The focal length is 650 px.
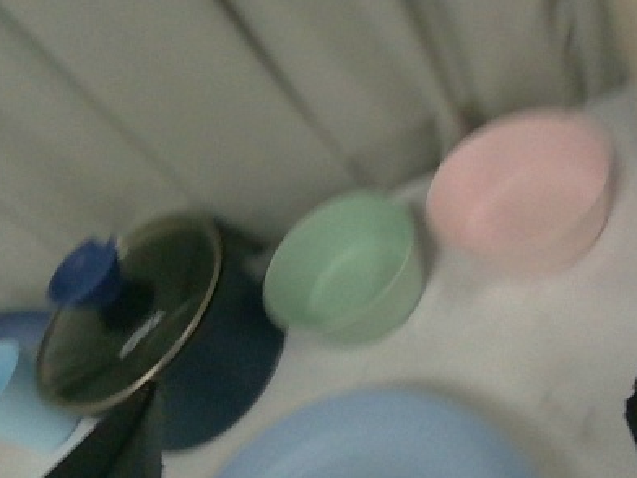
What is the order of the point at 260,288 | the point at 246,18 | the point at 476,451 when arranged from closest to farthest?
the point at 476,451
the point at 246,18
the point at 260,288

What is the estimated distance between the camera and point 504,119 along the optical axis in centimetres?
47.0

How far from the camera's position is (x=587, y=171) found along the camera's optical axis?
39.8 centimetres

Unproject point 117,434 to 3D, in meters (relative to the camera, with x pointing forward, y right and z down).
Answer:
(0.084, -0.026, 0.026)

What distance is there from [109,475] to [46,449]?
0.493 metres

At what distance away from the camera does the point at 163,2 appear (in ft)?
1.272

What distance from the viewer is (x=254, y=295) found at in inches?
17.61

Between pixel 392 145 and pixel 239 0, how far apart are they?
0.159m

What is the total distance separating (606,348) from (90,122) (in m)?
0.361

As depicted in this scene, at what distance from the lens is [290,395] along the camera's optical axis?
1.413 feet

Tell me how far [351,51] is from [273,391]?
0.235 meters

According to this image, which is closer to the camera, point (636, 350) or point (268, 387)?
point (636, 350)

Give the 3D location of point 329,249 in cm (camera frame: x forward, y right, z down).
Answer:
(47.0, 0.8, 0.8)

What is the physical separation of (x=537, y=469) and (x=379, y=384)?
10.9 centimetres

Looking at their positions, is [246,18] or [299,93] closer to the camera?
[246,18]

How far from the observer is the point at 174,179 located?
49.3 cm

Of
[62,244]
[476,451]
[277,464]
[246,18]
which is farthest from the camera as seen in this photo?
[62,244]

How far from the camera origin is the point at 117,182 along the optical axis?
0.494 metres

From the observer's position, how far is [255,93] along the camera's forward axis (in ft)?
1.461

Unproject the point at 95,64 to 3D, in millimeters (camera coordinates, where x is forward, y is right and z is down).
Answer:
(410, -142, -111)

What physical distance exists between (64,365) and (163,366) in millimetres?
79

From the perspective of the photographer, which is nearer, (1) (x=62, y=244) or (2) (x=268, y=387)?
(2) (x=268, y=387)

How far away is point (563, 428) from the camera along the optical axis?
0.324 meters
